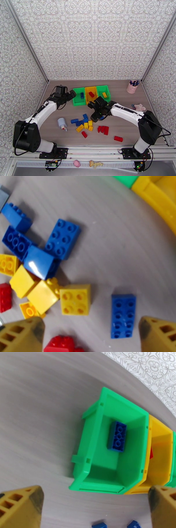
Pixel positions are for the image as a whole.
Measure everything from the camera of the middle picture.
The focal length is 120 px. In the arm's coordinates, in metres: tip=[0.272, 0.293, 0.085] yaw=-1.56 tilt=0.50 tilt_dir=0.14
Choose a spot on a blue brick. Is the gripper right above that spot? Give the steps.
Blue brick: pixel (122, 315)
Going straight down, the gripper lands at: (99, 300)
Error right in the image ≈ 0.032 m
Error up in the image ≈ -0.017 m
Image right, in the arm's axes = (cos(yaw), sin(yaw)) = (cos(-1.56), sin(-1.56)) = (0.011, -1.000)
Image up, in the arm's axes = (-sin(yaw), cos(yaw)) = (1.000, 0.011)
Move = error right × image right + error up × image up = 0.032 × (0.011, -1.000) + (-0.017) × (1.000, 0.011) = (-0.017, -0.032) m
New position = tip + move = (0.272, 0.293) + (-0.017, -0.032) = (0.255, 0.261) m
Distance to move = √((-0.017)² + (-0.032)²) = 0.036 m
Lined up (within 0.02 m)? 0.036 ≥ 0.02, so no
